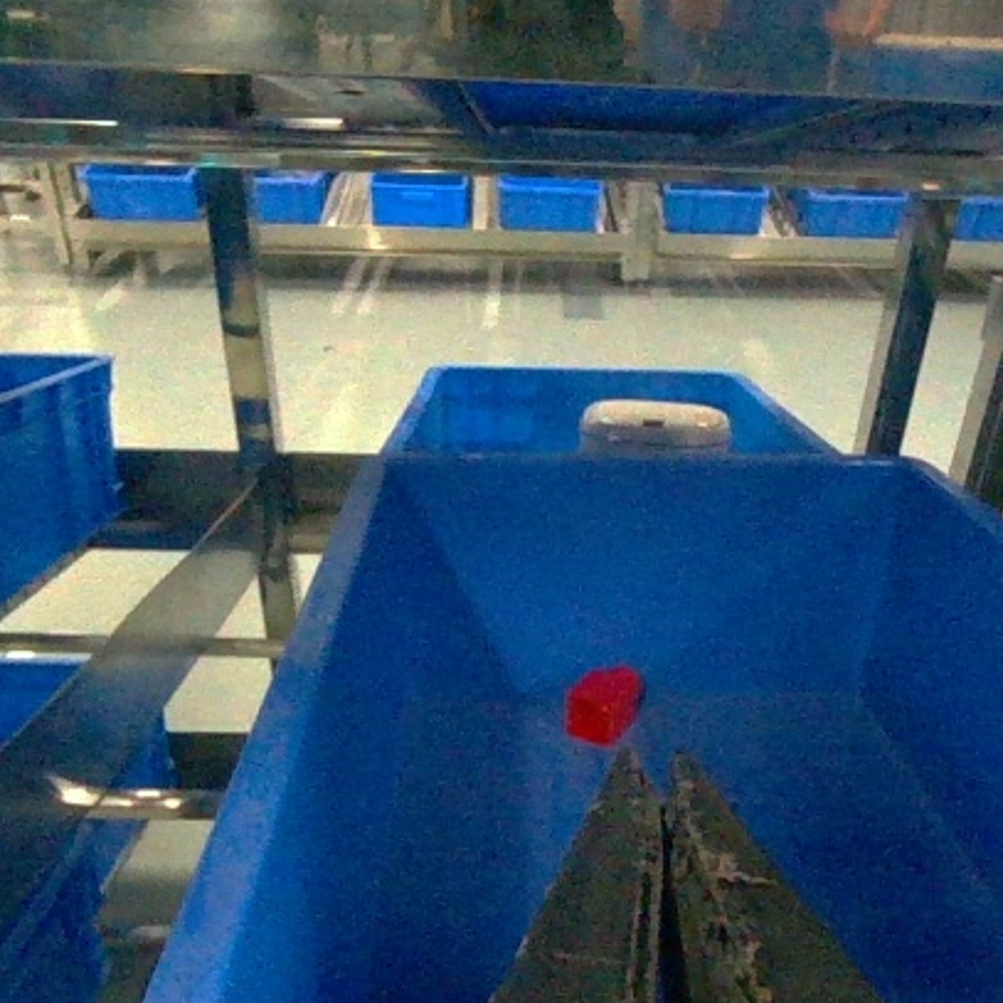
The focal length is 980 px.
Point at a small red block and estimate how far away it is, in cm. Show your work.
Location: (607, 708)
Opposite edges: (588, 742), (616, 666)
Apparent span = √((616 − 588)² + (742 − 666)²) = 81 px
Real span ≈ 5.5 cm
Distance from the camera = focal length × real span ÷ apparent span = 980 × 5.5 ÷ 81 = 66.5 cm
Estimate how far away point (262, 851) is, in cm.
27.1
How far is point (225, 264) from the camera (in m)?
0.946
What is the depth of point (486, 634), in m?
0.652
